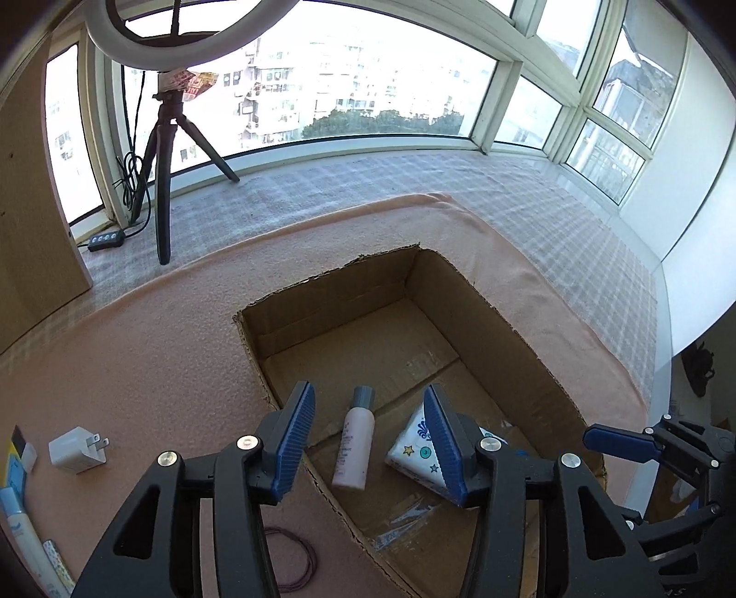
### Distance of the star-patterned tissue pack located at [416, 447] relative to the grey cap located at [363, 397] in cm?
5.2 cm

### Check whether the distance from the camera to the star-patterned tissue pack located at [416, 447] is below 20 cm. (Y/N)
Y

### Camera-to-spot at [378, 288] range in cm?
24.6 cm

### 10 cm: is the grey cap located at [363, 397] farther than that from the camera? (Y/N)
Y

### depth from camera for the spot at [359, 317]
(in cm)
25.2 cm

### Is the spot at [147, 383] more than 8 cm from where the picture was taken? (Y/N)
Y

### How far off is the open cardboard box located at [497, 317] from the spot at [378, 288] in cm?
10.3 cm

